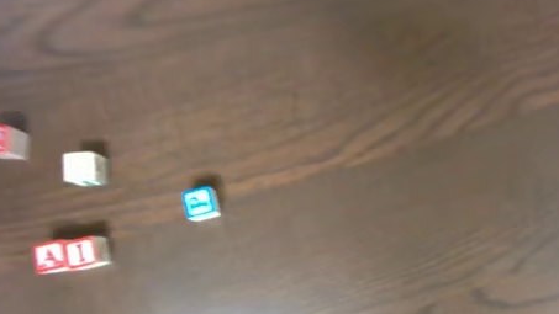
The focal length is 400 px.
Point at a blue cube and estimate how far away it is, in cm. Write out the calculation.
Position in the image: (200, 202)
Edges: (184, 207), (217, 200)
Size in the image = sqrt((217 - 184)^2 + (207 - 200)^2) = 34 px
Real size: about 3.6 cm
Depth = focal length * real size / size in the image = 400 * 3.6 / 34 = 42.4 cm
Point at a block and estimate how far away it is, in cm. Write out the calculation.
Position in the image: (85, 164)
Edges: (85, 152), (85, 185)
Size in the image = 185 - 152 = 33 px
Real size: about 3.5 cm
Depth = focal length * real size / size in the image = 400 * 3.5 / 33 = 42.4 cm
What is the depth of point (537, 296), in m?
0.47
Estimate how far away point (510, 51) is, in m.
0.50
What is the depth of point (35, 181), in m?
0.45
